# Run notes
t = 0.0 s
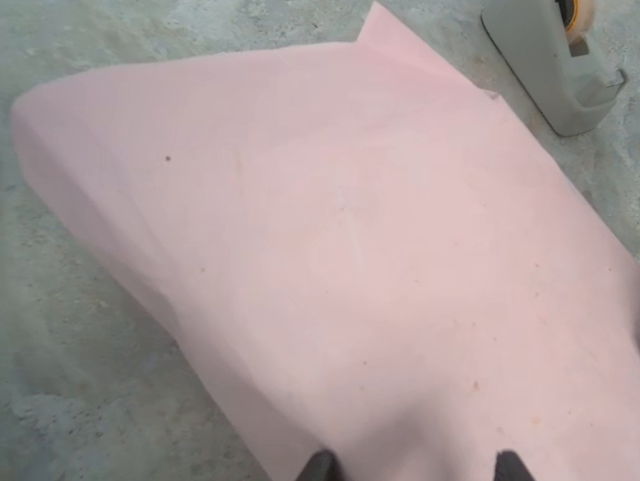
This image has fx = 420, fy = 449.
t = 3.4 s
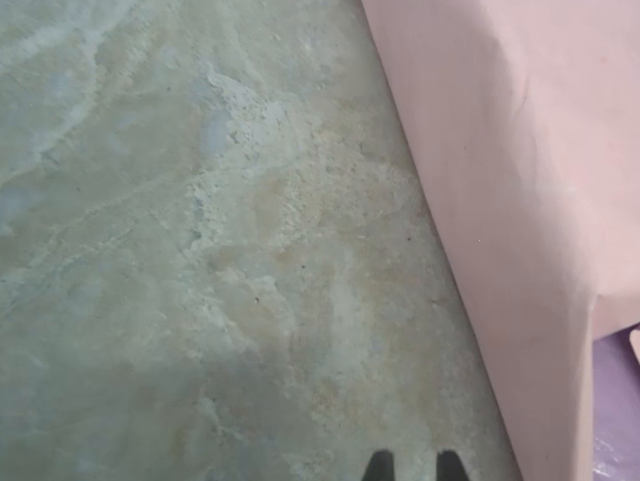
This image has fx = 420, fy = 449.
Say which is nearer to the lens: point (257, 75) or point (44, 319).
Point (44, 319).
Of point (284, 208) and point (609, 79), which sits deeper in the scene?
Point (284, 208).
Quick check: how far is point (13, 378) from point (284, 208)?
3.5 inches.
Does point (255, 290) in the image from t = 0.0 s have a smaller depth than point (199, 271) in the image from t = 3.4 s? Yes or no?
Yes.
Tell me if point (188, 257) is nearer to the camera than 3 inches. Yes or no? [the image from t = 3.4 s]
No.
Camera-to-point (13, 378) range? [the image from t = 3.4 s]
5.7 inches.
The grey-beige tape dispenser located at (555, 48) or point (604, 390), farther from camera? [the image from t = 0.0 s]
The grey-beige tape dispenser located at (555, 48).
